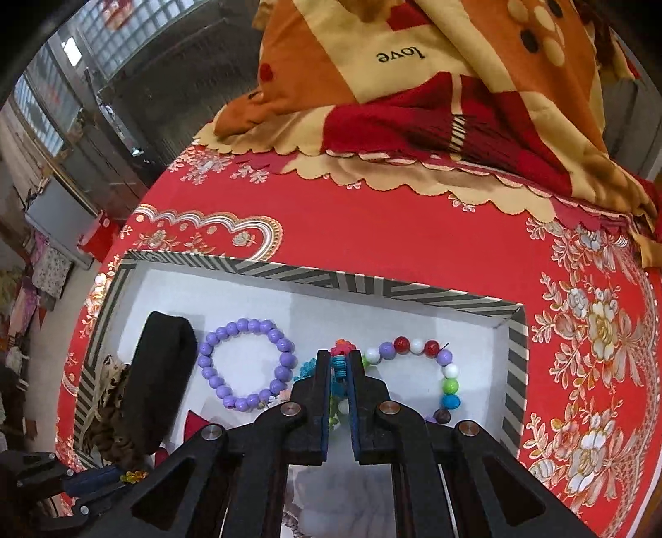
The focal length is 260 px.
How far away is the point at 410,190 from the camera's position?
205 mm

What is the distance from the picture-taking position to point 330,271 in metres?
0.137

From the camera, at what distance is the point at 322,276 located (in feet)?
0.474

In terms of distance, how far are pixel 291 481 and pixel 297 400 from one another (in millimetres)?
84

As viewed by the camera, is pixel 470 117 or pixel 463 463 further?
pixel 470 117

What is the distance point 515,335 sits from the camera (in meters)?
0.113

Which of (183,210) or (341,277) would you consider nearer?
(341,277)

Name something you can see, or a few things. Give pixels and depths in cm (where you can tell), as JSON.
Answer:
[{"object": "folded blanket", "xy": [413, 83], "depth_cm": 20.9}, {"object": "mixed-colour bead bracelet", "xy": [447, 372]}, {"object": "red floral cloth", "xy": [372, 223], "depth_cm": 19.7}]

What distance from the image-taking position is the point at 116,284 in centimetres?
18.5

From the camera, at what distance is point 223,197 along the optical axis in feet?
0.816

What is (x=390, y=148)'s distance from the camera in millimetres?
220

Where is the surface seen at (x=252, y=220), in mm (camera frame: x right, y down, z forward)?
(-76, -68, 223)

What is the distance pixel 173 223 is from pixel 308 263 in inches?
7.55

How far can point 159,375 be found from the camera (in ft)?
0.453

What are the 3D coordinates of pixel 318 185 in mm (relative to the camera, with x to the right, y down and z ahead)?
(-14, -101, 224)

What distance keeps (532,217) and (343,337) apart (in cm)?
19.9

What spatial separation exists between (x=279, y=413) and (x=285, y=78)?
359 millimetres

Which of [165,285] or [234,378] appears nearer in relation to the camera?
[234,378]
